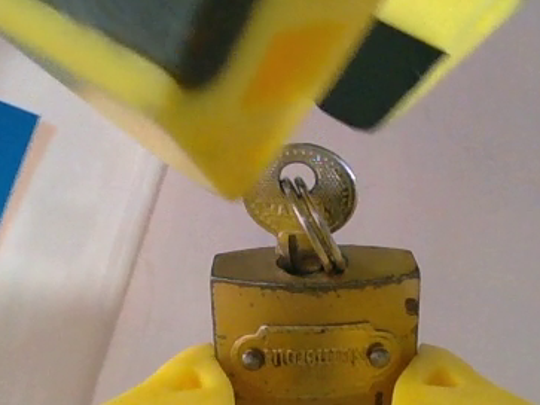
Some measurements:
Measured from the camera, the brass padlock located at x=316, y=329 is 8.0 cm away.
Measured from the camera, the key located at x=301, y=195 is 8.5 cm away.
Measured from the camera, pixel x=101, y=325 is 58.6 cm away.
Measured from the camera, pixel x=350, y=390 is 8.2 cm away.
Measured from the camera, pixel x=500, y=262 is 24.5 cm away.
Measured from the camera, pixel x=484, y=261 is 25.1 cm away.
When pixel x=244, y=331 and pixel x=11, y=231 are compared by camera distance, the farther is pixel x=11, y=231.
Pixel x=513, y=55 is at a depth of 27.2 cm.
